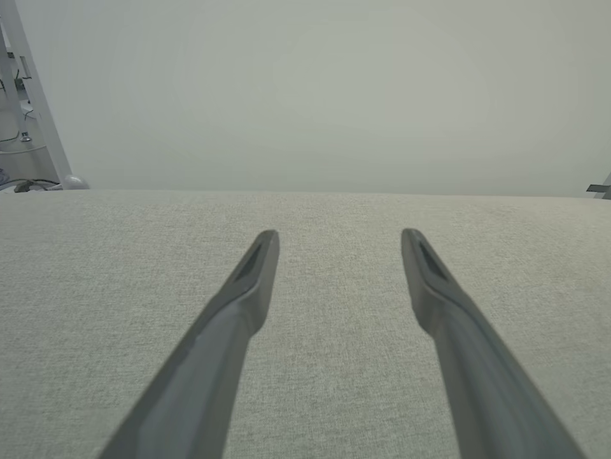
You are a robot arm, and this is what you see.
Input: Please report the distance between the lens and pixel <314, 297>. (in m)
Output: 0.251 metres.
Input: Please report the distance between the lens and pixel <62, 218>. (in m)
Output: 0.322 metres.
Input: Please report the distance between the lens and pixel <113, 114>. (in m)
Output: 0.548 metres.
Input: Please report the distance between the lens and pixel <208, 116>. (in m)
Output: 0.557 metres.
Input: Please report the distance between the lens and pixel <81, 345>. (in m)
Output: 0.209 metres.
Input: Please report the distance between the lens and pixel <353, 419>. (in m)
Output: 0.182 metres.
